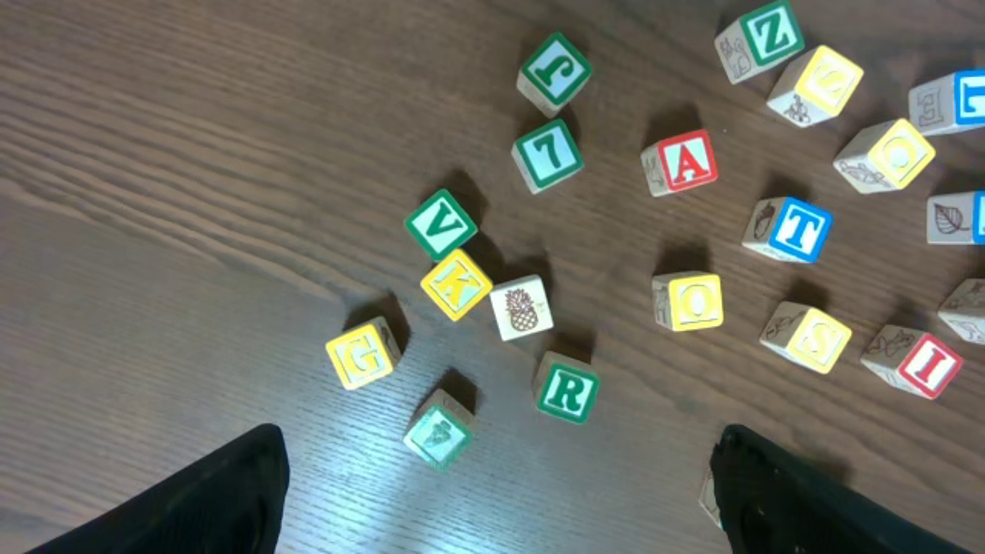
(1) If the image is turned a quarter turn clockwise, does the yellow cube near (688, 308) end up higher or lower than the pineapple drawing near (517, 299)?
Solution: lower
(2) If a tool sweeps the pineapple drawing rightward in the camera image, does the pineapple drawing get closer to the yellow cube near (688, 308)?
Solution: yes
